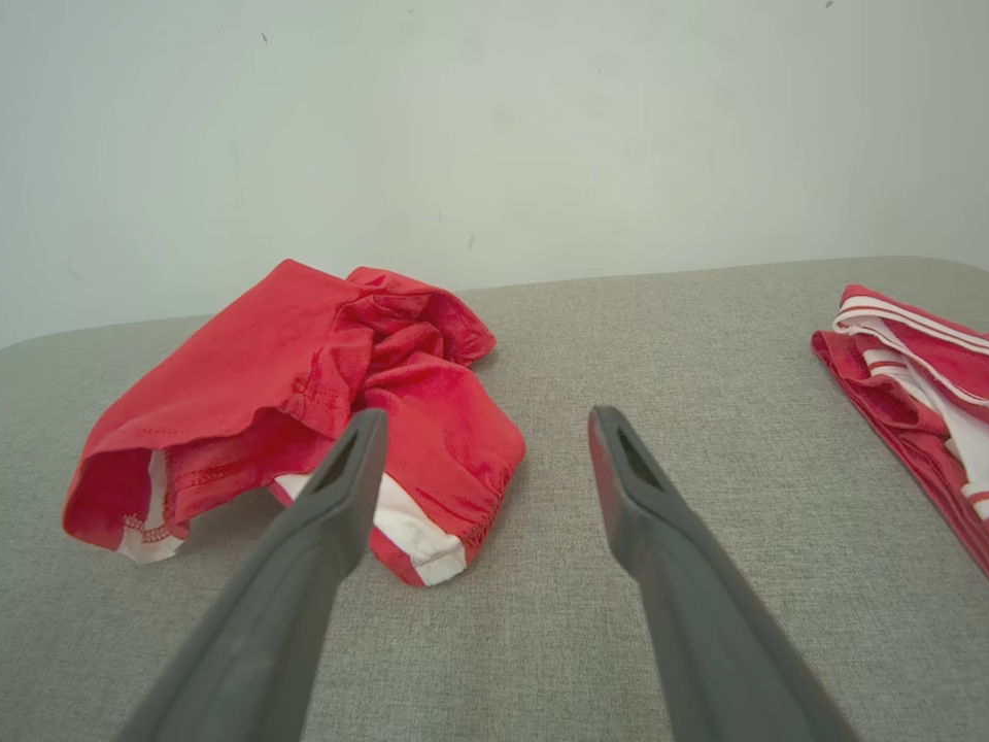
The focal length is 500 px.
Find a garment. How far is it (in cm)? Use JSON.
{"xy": [298, 402], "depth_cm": 20.3}
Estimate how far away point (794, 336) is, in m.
0.32
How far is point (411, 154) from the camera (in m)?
0.56
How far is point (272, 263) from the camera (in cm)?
64.8
